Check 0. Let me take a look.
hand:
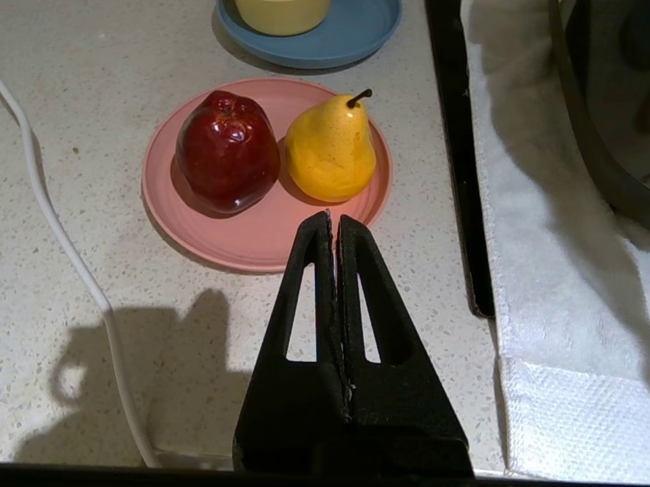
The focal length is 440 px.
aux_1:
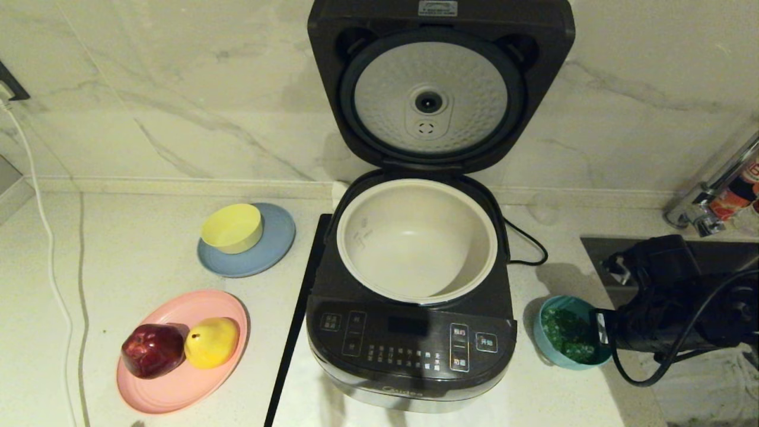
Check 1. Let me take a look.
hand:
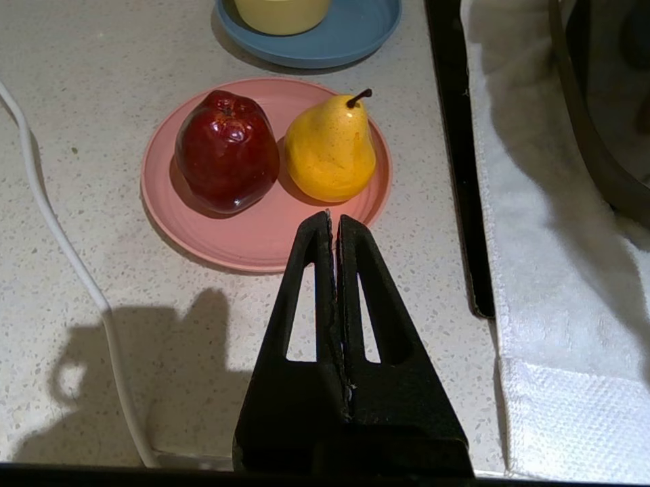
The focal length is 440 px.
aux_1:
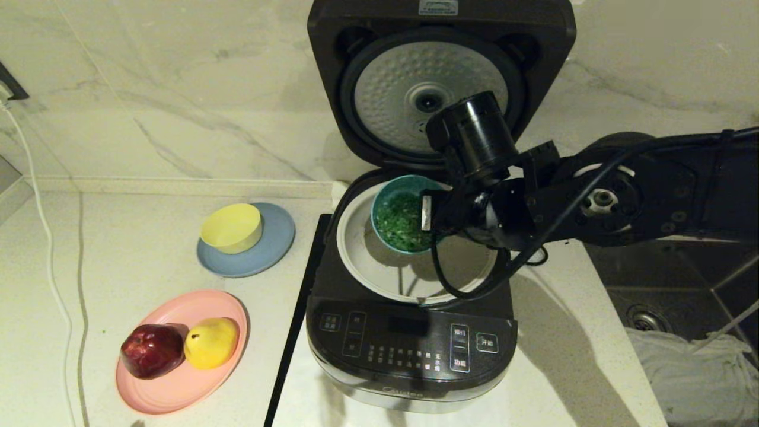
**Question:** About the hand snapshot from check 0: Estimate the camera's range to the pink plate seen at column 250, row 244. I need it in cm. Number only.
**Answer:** 33.9

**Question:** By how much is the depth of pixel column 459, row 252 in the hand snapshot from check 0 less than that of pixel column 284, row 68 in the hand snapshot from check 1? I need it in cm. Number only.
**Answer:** 10.0

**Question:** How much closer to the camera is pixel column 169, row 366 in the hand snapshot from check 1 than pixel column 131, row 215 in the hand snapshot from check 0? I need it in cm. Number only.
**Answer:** 5.9

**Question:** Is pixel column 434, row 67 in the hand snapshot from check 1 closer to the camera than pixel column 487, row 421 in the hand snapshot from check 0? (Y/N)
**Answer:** N

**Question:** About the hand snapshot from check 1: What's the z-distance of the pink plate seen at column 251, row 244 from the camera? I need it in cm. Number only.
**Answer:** 33.8

